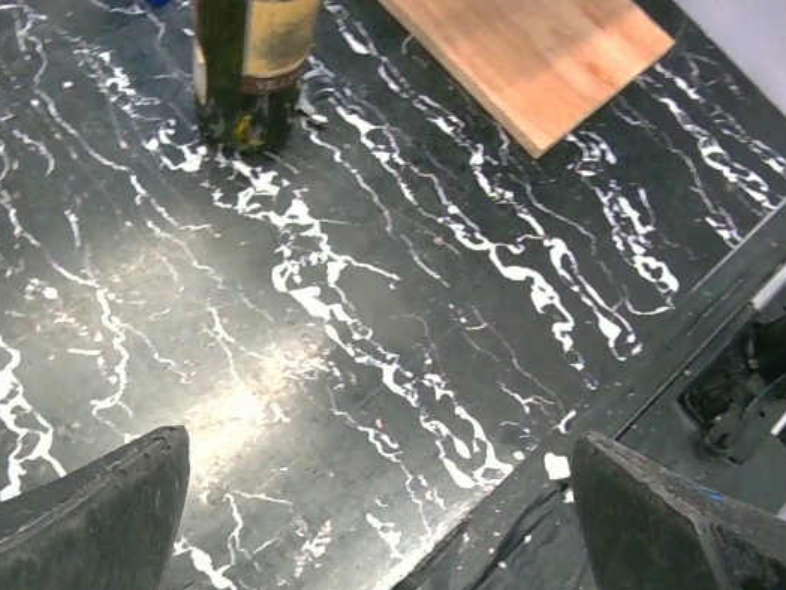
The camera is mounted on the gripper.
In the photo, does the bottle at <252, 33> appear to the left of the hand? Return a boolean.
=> True
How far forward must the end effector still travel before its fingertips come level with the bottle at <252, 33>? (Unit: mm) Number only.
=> 301
